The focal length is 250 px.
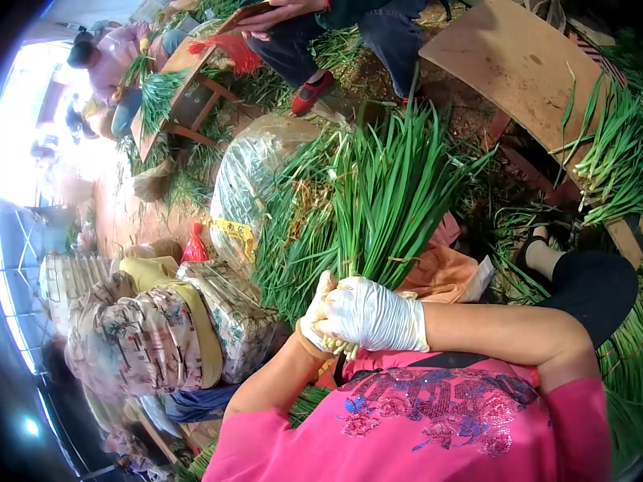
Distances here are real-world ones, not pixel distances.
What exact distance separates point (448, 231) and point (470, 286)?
12.3 cm

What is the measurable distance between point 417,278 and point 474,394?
0.787 feet

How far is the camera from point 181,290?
0.747m

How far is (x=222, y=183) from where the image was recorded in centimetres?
83.1

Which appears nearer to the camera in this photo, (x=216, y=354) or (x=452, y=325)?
(x=452, y=325)

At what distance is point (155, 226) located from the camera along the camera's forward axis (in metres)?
1.465

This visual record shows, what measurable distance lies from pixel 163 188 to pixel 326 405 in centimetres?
168.1

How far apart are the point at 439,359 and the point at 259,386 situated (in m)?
0.253

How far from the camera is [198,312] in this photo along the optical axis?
760 millimetres

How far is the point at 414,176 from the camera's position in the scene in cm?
37.5

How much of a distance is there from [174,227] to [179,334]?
92.5 cm

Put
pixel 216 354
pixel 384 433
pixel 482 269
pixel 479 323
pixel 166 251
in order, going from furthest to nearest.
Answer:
pixel 166 251, pixel 216 354, pixel 482 269, pixel 479 323, pixel 384 433

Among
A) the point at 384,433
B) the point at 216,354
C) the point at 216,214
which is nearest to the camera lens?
the point at 384,433

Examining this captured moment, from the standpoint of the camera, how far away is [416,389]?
0.640 ft

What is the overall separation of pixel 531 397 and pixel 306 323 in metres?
0.296

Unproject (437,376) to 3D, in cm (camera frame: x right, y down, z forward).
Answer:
(11.6, 14.1, 20.6)

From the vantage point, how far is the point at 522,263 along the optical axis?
0.566 metres

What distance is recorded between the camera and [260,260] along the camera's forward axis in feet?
2.721

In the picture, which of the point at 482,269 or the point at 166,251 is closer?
the point at 482,269

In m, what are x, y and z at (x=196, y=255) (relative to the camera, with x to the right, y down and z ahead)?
(-0.654, 0.075, 1.173)

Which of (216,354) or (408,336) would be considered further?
(216,354)

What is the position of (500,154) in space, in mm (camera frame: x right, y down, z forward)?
(601, -300, 642)

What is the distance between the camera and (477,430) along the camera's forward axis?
0.135m
